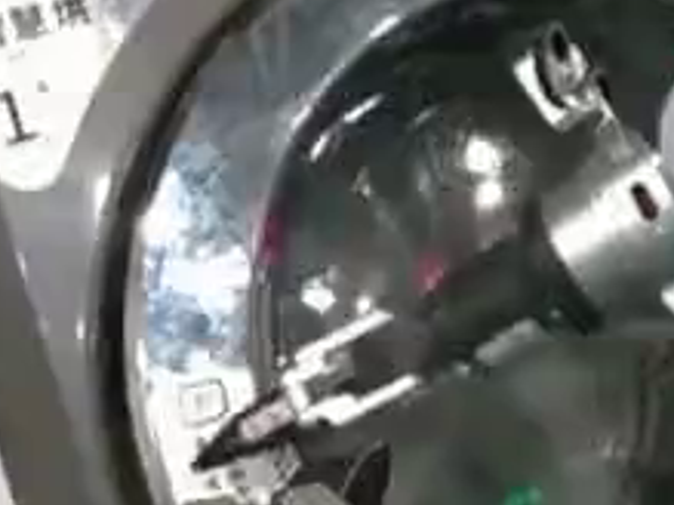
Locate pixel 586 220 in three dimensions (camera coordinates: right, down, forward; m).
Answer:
(0.109, -0.014, 0.432)

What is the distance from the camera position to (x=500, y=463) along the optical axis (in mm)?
679

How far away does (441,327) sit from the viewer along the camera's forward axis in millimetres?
472

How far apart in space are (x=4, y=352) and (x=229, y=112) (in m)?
0.183

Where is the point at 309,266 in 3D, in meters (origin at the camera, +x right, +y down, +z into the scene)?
(-0.014, 0.008, 0.646)

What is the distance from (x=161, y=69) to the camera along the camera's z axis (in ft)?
2.067

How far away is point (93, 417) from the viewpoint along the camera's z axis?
598 millimetres

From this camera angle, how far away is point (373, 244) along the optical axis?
0.661 metres

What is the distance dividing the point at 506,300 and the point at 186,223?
8.87 inches

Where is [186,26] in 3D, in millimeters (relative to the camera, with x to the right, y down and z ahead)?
(-87, -136, 635)

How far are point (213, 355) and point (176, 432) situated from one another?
46mm

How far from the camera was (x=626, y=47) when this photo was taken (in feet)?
2.284

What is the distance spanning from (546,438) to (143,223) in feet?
0.980

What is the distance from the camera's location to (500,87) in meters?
0.681

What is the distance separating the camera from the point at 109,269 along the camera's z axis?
2.001ft

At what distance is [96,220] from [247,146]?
0.308 ft

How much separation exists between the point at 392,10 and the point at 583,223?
273mm

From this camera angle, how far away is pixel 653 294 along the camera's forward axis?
430 millimetres
